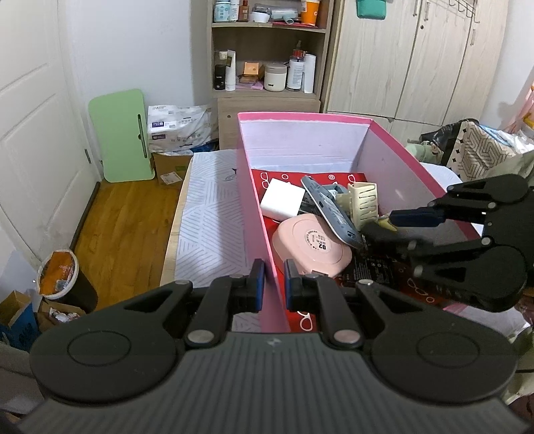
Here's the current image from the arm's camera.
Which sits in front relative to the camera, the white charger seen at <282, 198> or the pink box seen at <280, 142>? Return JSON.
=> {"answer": "white charger"}
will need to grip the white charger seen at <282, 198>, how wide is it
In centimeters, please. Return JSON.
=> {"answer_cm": 4.1}
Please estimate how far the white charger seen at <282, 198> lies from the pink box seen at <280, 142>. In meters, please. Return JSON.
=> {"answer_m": 0.104}
